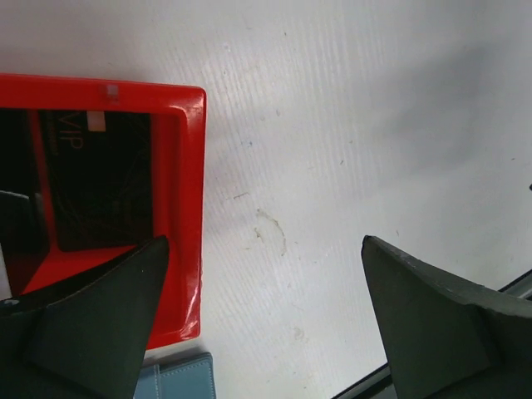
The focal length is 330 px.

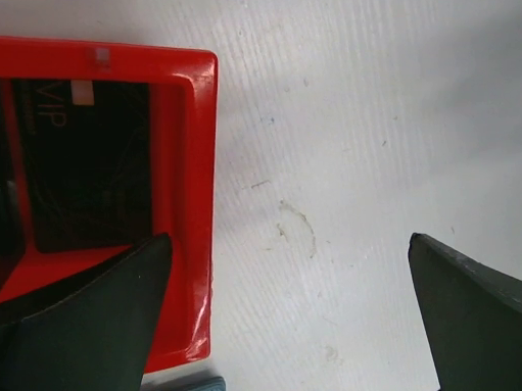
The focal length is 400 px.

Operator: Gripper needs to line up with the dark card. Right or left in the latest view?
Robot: left
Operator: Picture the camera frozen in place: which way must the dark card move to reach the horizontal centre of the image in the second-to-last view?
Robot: right
